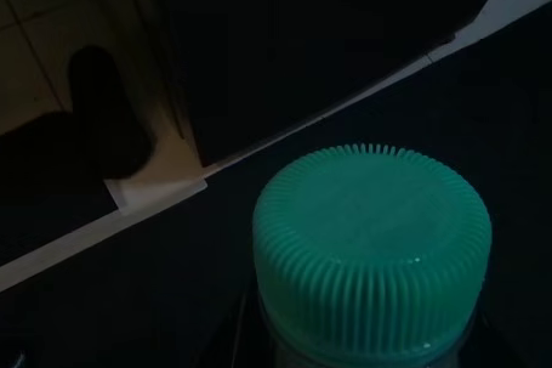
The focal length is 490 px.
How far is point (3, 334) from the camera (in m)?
0.505
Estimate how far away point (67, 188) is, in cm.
56.9
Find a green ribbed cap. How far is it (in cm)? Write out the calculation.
Position in the image: (369, 255)
Edges: (255, 259), (487, 259)
Size in the image = 487 − 255 = 232 px
Real size ≈ 3.2 cm
Distance = focal length × real size / size in the image = 490 × 3.2 / 232 = 6.8 cm
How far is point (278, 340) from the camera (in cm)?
6.9
